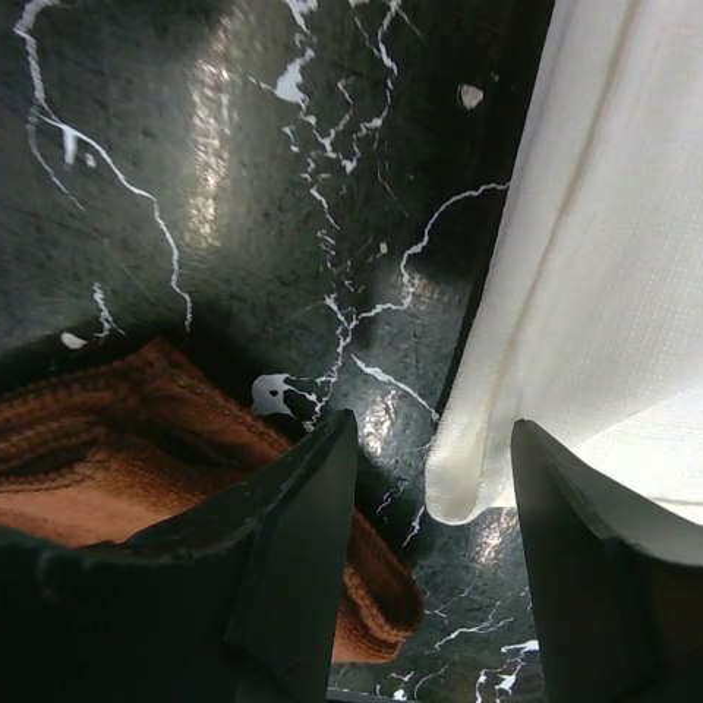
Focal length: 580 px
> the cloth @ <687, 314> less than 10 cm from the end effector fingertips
Yes
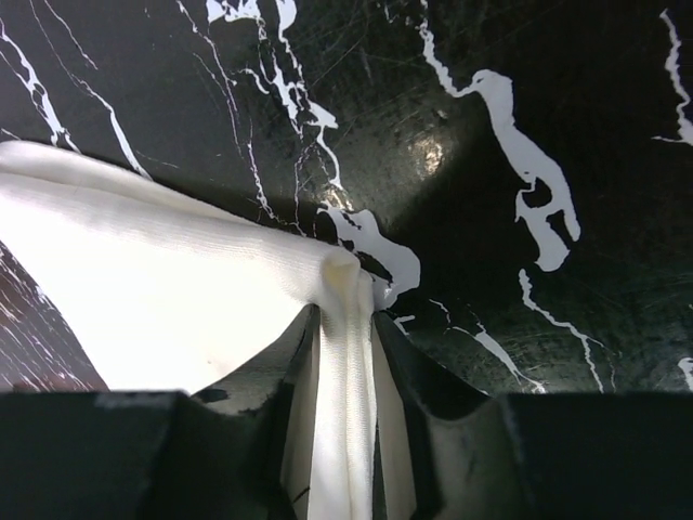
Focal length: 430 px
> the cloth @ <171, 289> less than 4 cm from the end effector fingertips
No
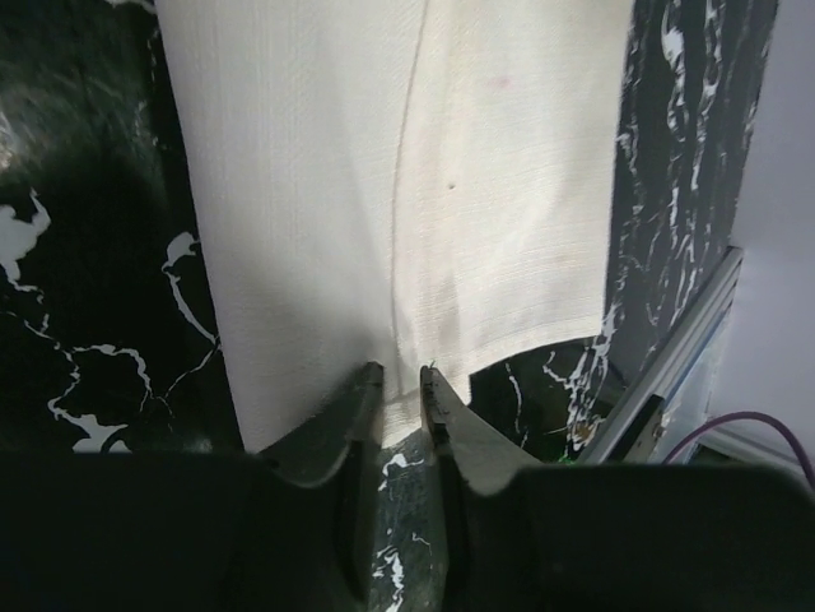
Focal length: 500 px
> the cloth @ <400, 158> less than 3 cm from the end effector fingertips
No
